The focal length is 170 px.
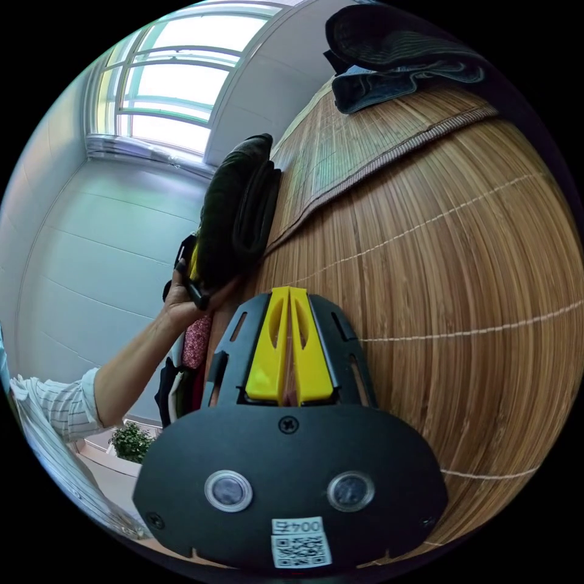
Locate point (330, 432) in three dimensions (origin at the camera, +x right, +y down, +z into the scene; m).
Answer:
(0.012, 0.042, 0.043)

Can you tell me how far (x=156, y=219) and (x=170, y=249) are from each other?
0.462m

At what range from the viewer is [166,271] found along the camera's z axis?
1642 millimetres

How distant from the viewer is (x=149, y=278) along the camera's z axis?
1.518m

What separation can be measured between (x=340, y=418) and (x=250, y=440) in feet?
0.097

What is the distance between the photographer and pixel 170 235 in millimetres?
1693

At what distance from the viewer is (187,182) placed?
1.800 m

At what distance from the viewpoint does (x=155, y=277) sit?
61.41 inches

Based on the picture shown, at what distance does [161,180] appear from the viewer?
5.133 ft

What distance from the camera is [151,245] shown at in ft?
5.063

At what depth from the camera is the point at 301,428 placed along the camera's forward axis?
4.4 cm

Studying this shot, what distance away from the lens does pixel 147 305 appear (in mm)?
1478

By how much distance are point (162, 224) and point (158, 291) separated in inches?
33.27

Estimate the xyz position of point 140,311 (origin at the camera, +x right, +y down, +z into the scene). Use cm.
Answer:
(-167.9, 14.8, 142.4)

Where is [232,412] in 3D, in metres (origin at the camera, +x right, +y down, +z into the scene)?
(-0.021, 0.039, 0.048)
